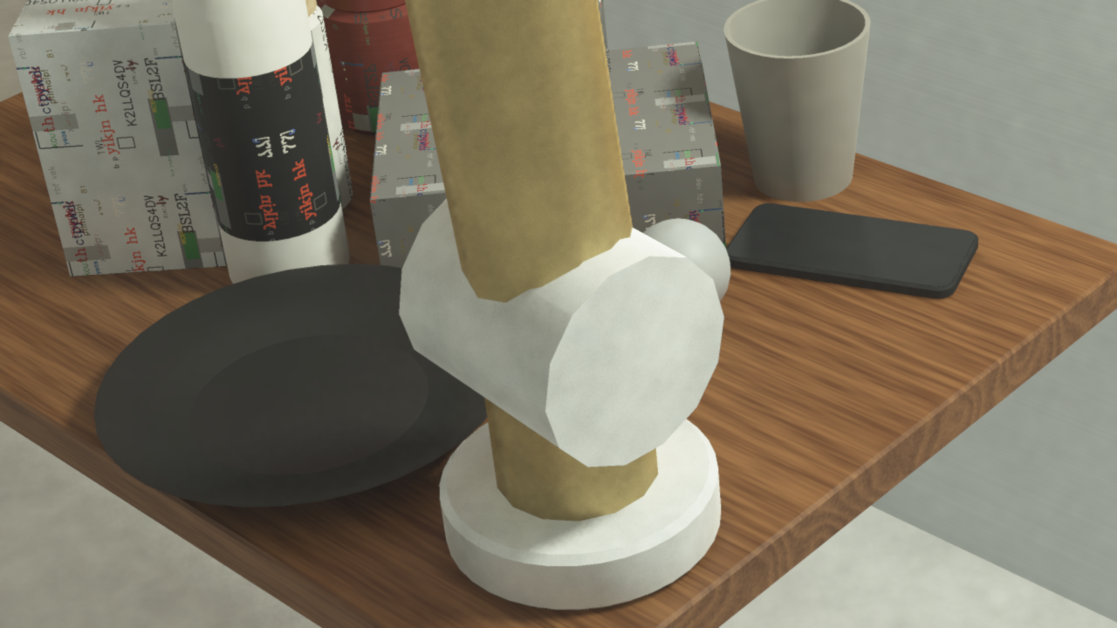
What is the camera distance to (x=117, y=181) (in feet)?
4.421

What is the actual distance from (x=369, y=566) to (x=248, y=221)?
0.937 feet

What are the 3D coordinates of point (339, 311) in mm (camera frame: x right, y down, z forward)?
(-130, -1, 1304)

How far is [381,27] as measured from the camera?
1455 millimetres

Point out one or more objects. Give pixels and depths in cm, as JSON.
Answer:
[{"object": "phone", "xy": [853, 250], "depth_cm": 130.8}, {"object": "cup", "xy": [799, 92], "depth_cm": 132.3}]

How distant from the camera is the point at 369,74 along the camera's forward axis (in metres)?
1.474

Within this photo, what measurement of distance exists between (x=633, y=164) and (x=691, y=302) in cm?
30.3

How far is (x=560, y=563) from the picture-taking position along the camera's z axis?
105.4 cm

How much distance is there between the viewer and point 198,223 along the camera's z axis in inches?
53.63

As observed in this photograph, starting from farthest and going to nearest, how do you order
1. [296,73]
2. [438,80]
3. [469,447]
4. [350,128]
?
1. [350,128]
2. [296,73]
3. [469,447]
4. [438,80]

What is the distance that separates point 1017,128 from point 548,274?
0.851 m

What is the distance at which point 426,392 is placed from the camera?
123.4 cm

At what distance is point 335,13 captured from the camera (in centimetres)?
146.2

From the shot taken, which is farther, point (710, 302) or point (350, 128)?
point (350, 128)

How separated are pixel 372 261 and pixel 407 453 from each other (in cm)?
22.5

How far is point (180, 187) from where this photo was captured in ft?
4.425

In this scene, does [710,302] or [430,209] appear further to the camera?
[430,209]

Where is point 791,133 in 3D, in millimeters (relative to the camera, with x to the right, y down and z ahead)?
(142, -111, 1344)
